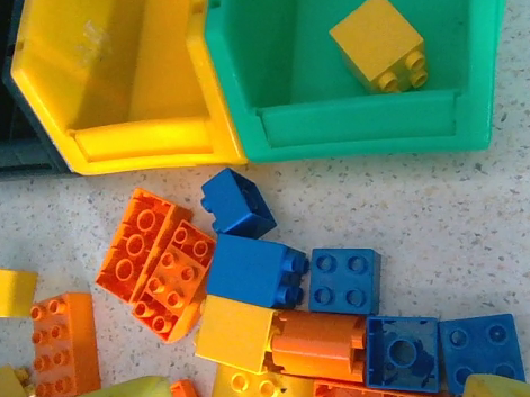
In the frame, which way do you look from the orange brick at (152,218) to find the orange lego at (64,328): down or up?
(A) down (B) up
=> A
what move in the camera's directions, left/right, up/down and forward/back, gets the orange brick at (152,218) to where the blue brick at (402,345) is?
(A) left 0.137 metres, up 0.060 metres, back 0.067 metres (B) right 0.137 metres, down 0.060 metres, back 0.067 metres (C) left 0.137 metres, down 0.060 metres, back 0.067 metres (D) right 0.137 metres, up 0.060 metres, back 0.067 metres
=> B
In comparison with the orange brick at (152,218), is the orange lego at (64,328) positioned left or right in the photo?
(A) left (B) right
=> A
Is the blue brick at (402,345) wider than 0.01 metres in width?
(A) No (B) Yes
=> B
